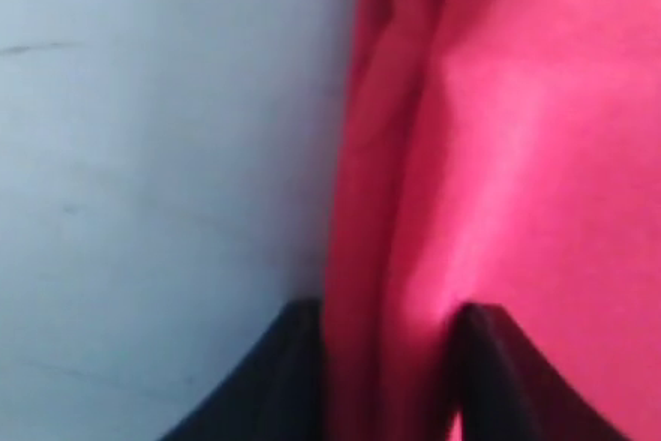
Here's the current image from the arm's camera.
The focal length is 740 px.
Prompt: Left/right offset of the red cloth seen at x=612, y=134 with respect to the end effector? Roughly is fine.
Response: Laterally, the red cloth seen at x=612, y=134 lies away from the gripper tips by 4 centimeters to the right.

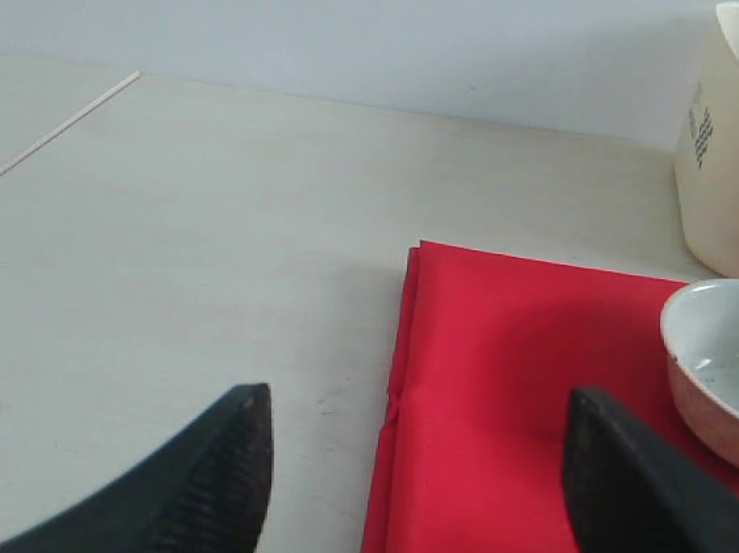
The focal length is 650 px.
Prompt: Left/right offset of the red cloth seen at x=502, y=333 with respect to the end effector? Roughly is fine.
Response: Laterally, the red cloth seen at x=502, y=333 lies away from the gripper tips by 5 centimeters to the right.

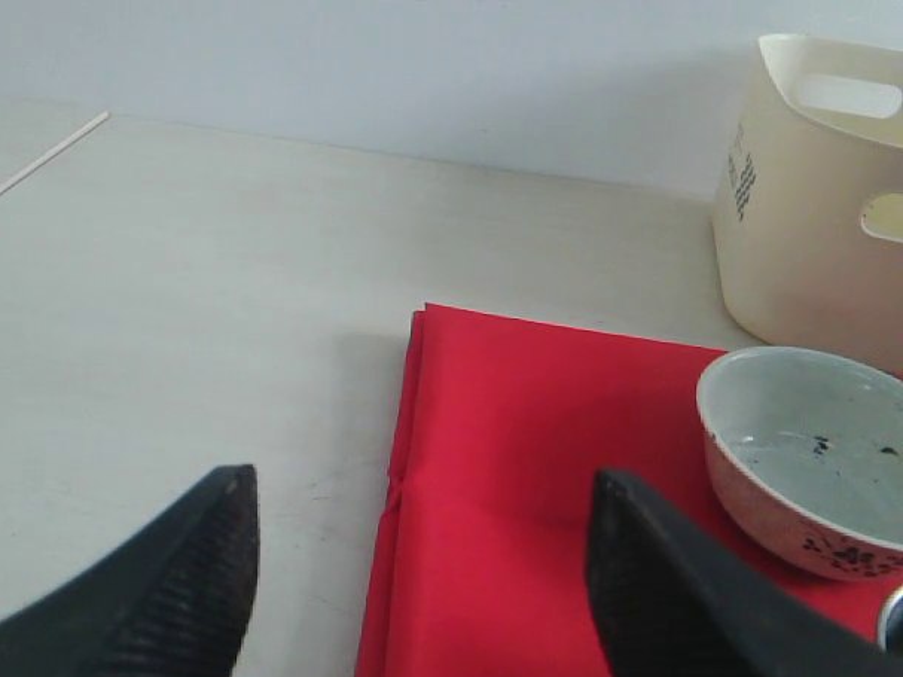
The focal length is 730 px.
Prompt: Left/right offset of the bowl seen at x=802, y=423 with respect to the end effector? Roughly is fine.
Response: Laterally, the bowl seen at x=802, y=423 lies away from the gripper tips by 19 centimeters to the right.

